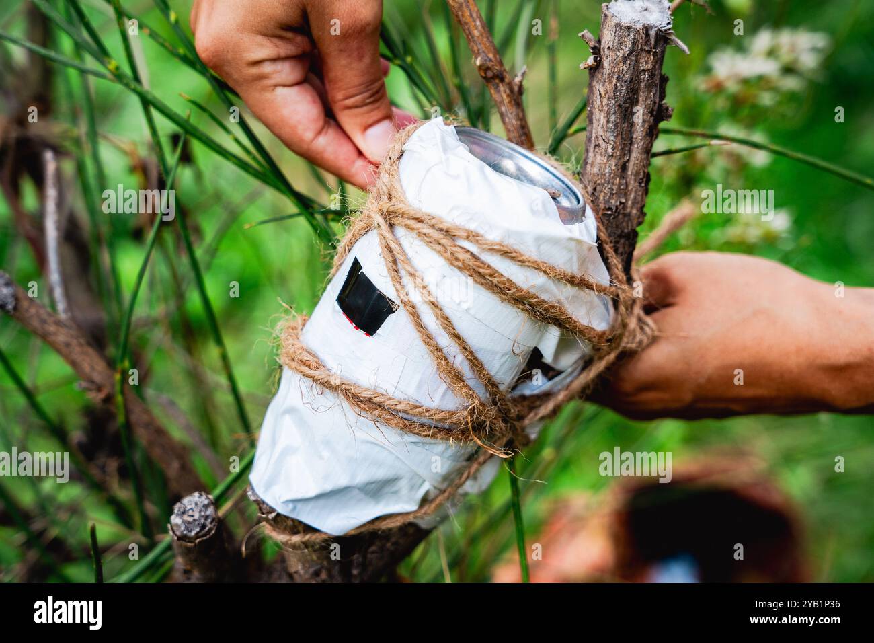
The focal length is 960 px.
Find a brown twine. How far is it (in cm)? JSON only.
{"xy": [475, 410], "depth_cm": 25.7}
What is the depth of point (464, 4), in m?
0.275
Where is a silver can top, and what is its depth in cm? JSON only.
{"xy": [525, 169], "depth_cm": 25.7}
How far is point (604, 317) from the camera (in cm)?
27.1
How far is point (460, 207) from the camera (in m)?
0.243
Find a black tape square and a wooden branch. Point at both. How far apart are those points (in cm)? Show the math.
Black tape square: at (364, 301), depth ≈ 25.4 cm
Wooden branch: at (343, 550), depth ≈ 28.8 cm
Difference in the image plane ≈ 7.4 cm
Depth difference = 28.8 - 25.4 = 3.4 cm
Distance = √(difference in the image plane² + depth difference²) = √(7.4² + 3.4²) = 8.1 cm
